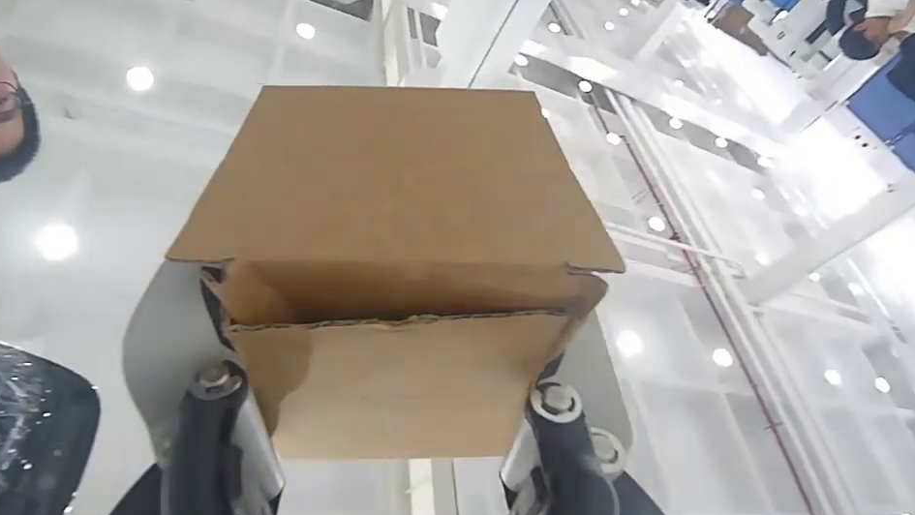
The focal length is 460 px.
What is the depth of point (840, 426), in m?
5.631
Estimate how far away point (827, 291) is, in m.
5.983
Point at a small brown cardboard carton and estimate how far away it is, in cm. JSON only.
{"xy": [407, 251], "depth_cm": 8.5}
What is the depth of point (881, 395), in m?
5.738
